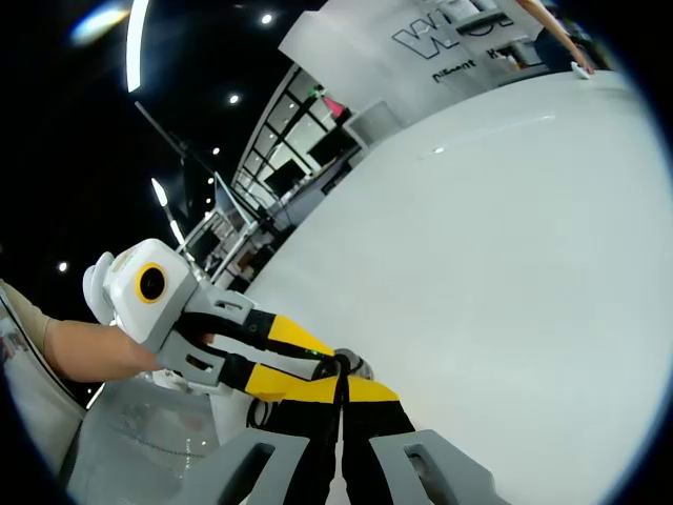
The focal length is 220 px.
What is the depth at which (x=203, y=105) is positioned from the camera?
2060mm

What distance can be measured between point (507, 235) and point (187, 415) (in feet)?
1.528

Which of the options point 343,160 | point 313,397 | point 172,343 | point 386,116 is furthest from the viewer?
point 343,160

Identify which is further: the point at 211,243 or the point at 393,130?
the point at 211,243

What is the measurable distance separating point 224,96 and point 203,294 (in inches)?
137.90

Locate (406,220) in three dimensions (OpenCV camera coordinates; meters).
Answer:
(0.084, -0.059, 0.265)

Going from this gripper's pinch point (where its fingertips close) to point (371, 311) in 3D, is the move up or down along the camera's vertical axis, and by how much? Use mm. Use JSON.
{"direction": "up", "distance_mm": 23}

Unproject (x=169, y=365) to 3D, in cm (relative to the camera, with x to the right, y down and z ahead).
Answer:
(-11.6, 6.7, 10.8)

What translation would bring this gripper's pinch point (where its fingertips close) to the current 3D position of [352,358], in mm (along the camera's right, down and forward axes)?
(5, -3, 10)

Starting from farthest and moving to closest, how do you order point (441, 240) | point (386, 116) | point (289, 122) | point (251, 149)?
point (251, 149), point (289, 122), point (386, 116), point (441, 240)

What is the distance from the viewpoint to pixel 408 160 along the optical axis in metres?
0.458

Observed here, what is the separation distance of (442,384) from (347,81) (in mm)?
2585

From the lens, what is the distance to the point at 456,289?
0.466 feet

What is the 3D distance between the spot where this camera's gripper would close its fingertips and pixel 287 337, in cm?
4.3

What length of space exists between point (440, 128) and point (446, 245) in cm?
53.4

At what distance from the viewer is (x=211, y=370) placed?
118mm

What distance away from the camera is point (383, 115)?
1.379 meters

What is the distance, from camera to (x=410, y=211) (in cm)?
27.3

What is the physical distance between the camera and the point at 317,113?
113.42 inches

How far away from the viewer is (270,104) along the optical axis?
2794 millimetres

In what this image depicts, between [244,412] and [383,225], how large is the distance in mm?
296

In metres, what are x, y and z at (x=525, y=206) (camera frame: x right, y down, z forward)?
(0.160, -0.052, 0.136)

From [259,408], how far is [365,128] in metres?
1.803

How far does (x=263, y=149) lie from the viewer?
3903 millimetres

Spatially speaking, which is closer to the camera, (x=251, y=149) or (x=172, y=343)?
(x=172, y=343)

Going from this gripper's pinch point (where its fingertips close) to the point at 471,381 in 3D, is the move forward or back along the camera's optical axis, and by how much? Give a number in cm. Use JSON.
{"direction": "back", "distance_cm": 3.4}
